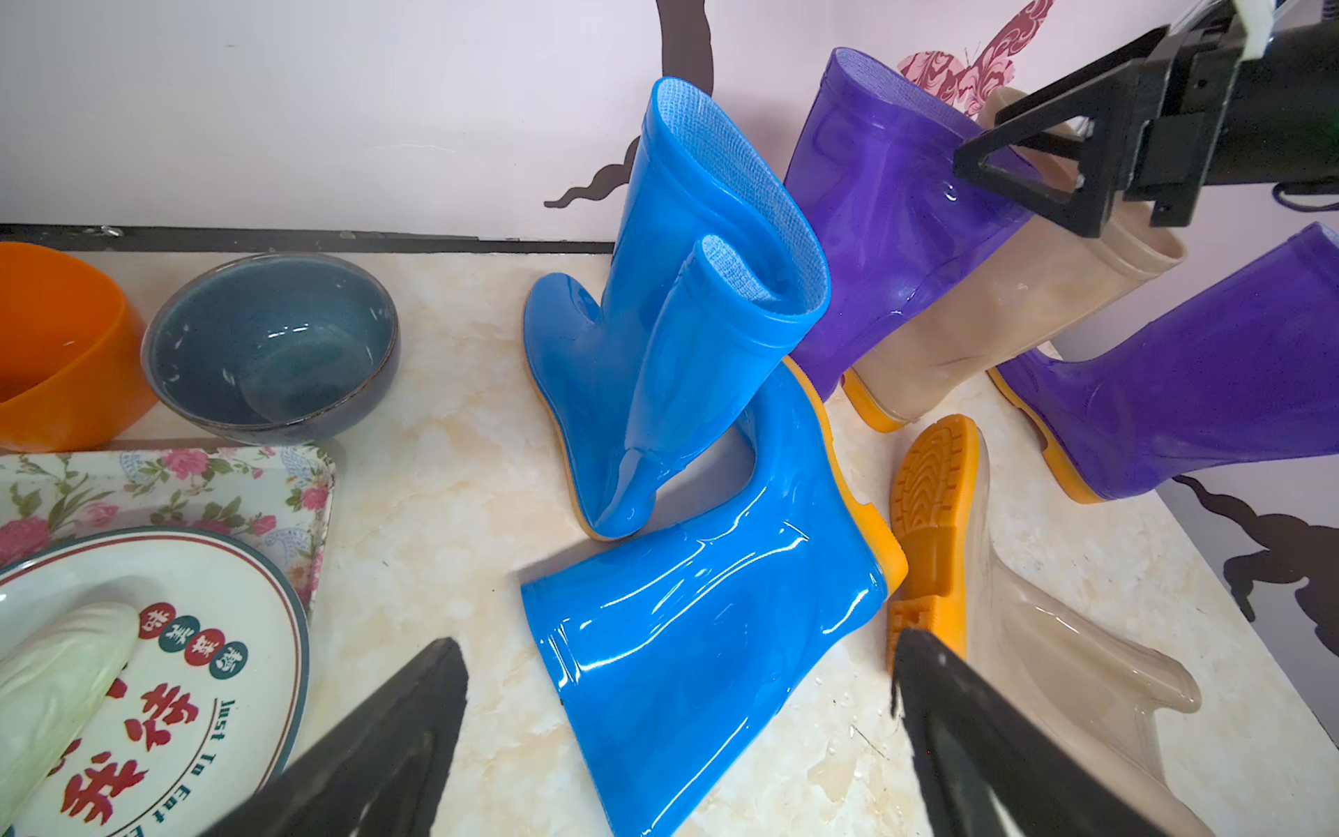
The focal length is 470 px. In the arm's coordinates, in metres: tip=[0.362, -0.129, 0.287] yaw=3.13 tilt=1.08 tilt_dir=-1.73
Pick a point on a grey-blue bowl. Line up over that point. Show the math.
Grey-blue bowl: at (275, 348)
Where the gripper would land: (574, 714)
Offset right in the picture ≈ -0.250 m
Offset up in the picture ≈ 0.219 m
Picture right, in the arm's axes = (cos(yaw), sin(yaw)) = (cos(3.13), sin(3.13)) = (-1.000, 0.012)
Picture up, in the arm's axes = (-sin(yaw), cos(yaw)) = (-0.012, -1.000)
Move = offset right · picture right + offset up · picture up = -0.250 · (-1.000, 0.012) + 0.219 · (-0.012, -1.000) = (0.247, -0.222) m
New position = tip + move = (0.362, -0.129) + (0.247, -0.222) = (0.609, -0.351) m
Length of the move = √(0.247² + (-0.222)²) = 0.332 m
Already lined up (within 0.02 m)? 0.332 ≥ 0.02, so no
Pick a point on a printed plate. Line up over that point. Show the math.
Printed plate: at (181, 688)
Where the gripper would land: (574, 714)
Offset right in the picture ≈ -0.219 m
Offset up in the picture ≈ 0.010 m
Picture right, in the arm's axes = (cos(yaw), sin(yaw)) = (cos(3.13), sin(3.13)) = (-1.000, 0.012)
Picture up, in the arm's axes = (-sin(yaw), cos(yaw)) = (-0.012, -1.000)
Move = offset right · picture right + offset up · picture up = -0.219 · (-1.000, 0.012) + 0.010 · (-0.012, -1.000) = (0.219, -0.013) m
New position = tip + move = (0.362, -0.129) + (0.219, -0.013) = (0.581, -0.142) m
Length of the move = √(0.219² + (-0.013)²) = 0.219 m
Already lined up (within 0.02 m)? 0.219 ≥ 0.02, so no
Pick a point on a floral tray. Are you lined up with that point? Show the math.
Floral tray: at (181, 478)
Where the gripper would land: (574, 714)
Offset right in the picture ≈ -0.274 m
Offset up in the picture ≈ 0.125 m
Picture right, in the arm's axes = (cos(yaw), sin(yaw)) = (cos(3.13), sin(3.13)) = (-1.000, 0.012)
Picture up, in the arm's axes = (-sin(yaw), cos(yaw)) = (-0.012, -1.000)
Move = offset right · picture right + offset up · picture up = -0.274 · (-1.000, 0.012) + 0.125 · (-0.012, -1.000) = (0.273, -0.128) m
New position = tip + move = (0.362, -0.129) + (0.273, -0.128) = (0.635, -0.257) m
Length of the move = √(0.273² + (-0.128)²) = 0.302 m
Lined up (within 0.02 m)? 0.302 ≥ 0.02, so no
